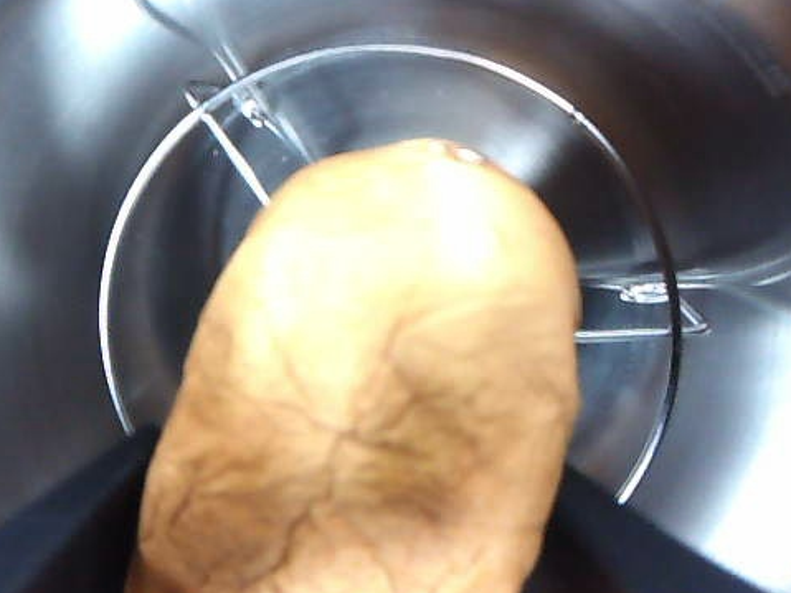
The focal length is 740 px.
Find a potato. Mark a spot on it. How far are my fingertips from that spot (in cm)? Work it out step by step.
Where the fingertips would meet: pixel (328, 447), depth ≈ 12.3 cm
Potato: pixel (359, 422), depth ≈ 7.7 cm
Forward = object depth − fingertip depth = 7.7 − 12.3 = -4.6 cm
Right of the fingertips ≈ 0.3 cm
Down from the fingertips ≈ -1.4 cm
Distance = √(forward² + right² + down²) = √((-4.6)² + 0.3² + (-1.4)²) = 4.8 cm
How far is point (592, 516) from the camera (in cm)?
8.9
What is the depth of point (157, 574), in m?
0.080
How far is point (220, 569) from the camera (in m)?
0.078
